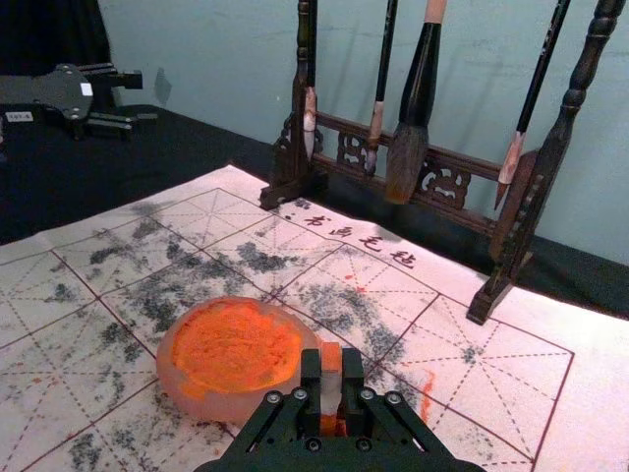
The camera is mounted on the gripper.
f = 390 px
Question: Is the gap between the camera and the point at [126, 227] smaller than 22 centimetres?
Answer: nope

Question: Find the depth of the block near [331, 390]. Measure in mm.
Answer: The depth is 151 millimetres.

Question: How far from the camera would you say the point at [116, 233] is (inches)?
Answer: Close to 15.4 inches.

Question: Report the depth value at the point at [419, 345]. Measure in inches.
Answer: Its depth is about 10.8 inches.

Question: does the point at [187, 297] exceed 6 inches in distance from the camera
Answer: yep

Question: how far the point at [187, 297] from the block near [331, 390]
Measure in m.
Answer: About 0.196 metres apart.

